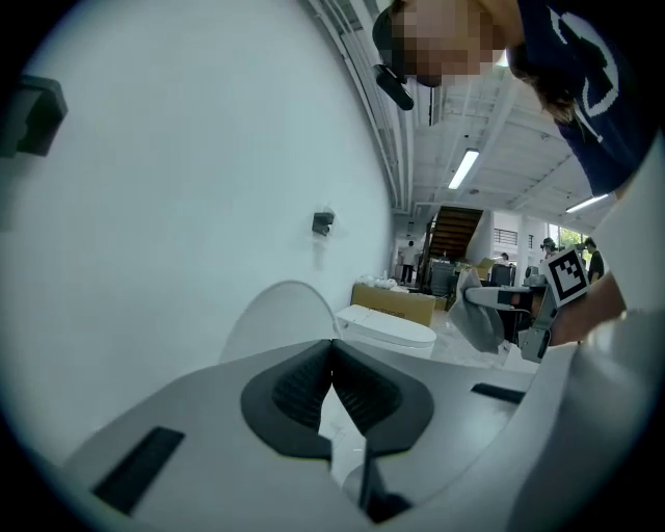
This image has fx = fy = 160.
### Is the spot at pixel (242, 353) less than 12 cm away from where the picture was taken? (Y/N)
N

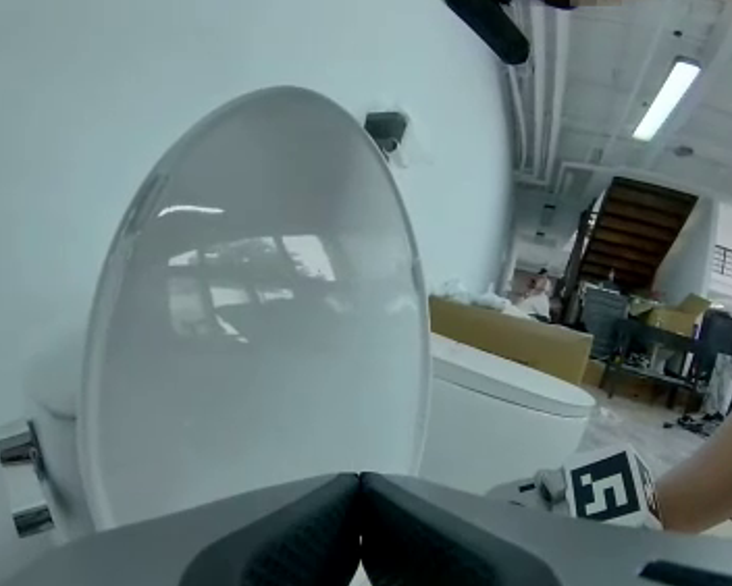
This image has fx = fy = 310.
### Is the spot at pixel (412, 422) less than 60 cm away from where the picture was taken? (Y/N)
Y

